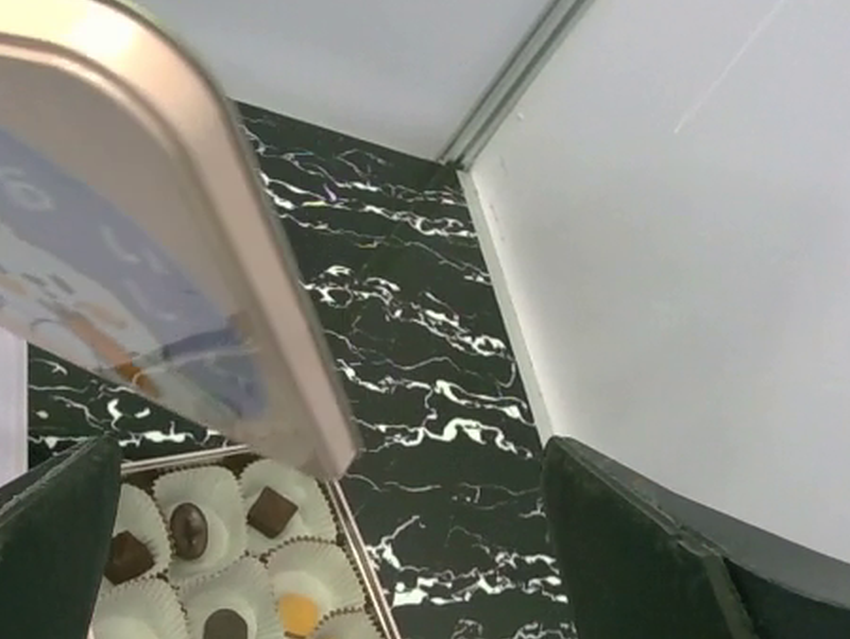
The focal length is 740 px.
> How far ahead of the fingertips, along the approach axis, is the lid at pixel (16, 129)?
40 millimetres
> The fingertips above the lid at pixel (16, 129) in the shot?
no
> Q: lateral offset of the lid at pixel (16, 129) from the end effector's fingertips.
58 millimetres left
